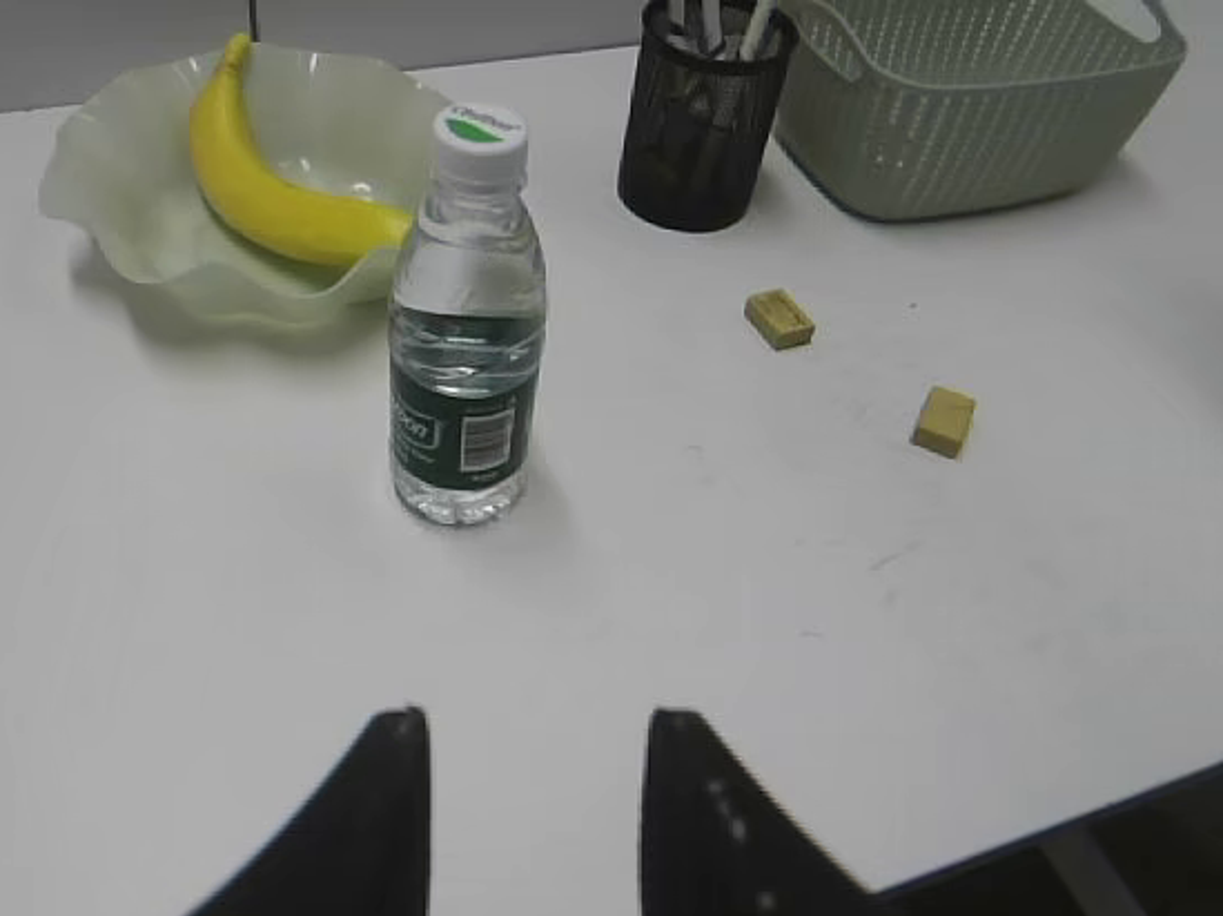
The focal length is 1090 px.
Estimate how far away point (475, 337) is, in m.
0.39
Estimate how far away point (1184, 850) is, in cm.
112.8
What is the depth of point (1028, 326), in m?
0.58
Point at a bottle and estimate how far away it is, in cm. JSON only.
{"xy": [468, 290], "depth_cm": 37.5}
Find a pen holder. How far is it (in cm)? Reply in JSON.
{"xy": [700, 112], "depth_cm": 56.6}
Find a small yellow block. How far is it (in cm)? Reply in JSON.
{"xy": [774, 313], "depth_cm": 55.5}
